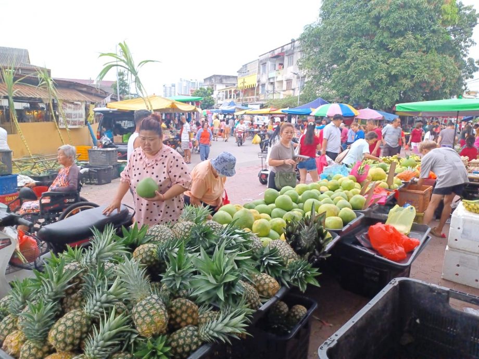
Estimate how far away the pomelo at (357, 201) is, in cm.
421.1
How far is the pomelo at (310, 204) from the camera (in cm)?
386.1
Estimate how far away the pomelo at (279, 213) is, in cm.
359.6
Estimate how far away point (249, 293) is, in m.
1.931
